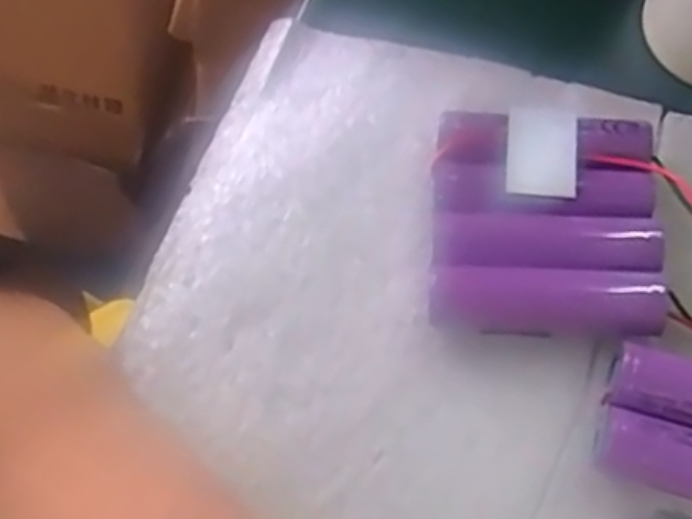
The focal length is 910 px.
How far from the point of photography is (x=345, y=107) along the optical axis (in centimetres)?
31.3

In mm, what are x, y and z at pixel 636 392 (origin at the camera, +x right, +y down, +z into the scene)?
(78, 36, 244)

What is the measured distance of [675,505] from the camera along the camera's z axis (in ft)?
0.822

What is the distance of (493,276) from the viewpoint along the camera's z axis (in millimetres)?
272

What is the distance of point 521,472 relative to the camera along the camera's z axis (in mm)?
250

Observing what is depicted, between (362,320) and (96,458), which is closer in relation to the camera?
(96,458)

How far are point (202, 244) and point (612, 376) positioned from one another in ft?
0.427

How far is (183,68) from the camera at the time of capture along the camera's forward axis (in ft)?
2.631

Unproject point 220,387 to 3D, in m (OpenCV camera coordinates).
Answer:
(-0.036, 0.037, 0.260)

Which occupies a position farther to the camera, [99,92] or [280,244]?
[99,92]

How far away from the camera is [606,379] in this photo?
0.253 metres

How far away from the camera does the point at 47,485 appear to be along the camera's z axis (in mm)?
203

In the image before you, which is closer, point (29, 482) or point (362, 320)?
point (29, 482)

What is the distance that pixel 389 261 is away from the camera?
281mm

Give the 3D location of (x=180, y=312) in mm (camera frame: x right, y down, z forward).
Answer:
(-51, 16, 276)

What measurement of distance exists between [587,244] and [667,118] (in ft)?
0.233

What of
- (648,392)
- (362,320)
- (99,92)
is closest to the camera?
(648,392)

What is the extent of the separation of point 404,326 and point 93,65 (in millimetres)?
627

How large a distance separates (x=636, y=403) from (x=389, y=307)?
7.6 centimetres

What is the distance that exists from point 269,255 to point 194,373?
45 millimetres

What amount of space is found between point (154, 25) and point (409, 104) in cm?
53.9

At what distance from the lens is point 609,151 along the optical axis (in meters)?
0.277

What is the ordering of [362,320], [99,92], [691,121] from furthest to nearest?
[99,92]
[691,121]
[362,320]
